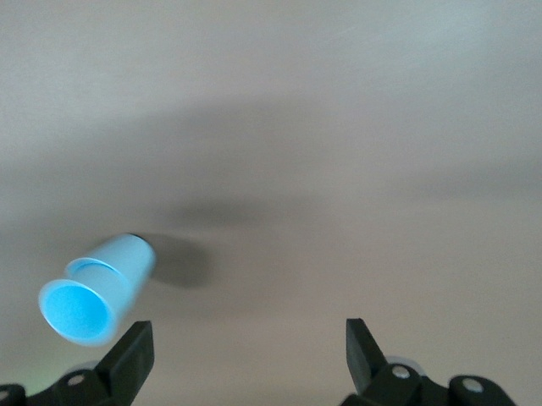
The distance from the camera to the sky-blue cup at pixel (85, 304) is 34.3 cm.
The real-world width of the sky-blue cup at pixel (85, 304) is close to 8.2 cm.
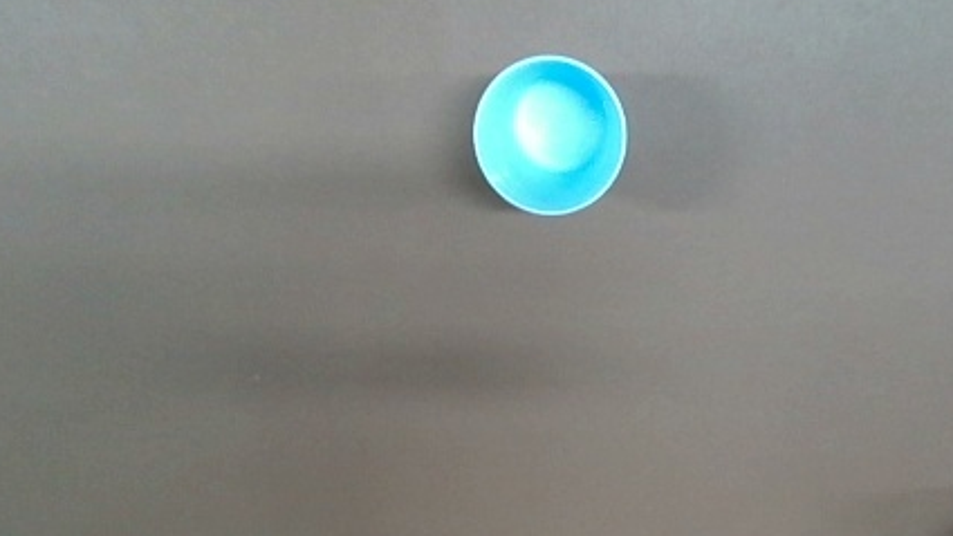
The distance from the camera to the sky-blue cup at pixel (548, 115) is 48.5 cm.
